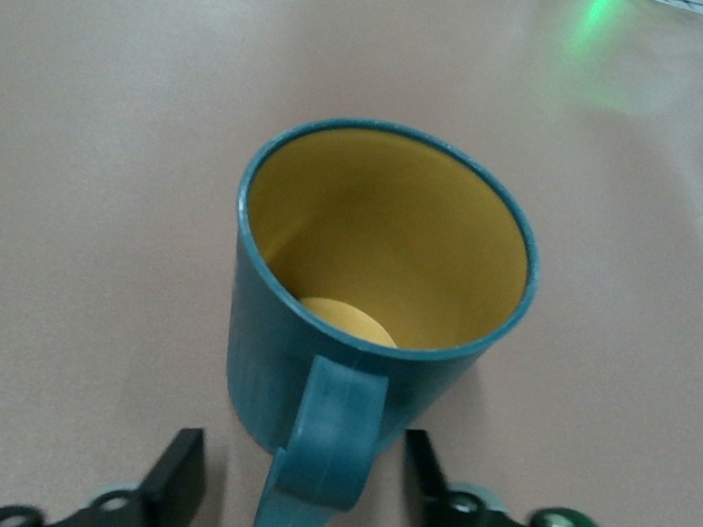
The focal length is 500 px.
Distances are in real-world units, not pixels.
direct distance pixel <619, 373>–pixel <354, 165>: 17.0 cm
the cup at pixel <370, 320> distance to camera: 21.3 cm
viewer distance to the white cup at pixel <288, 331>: no white cup in this image
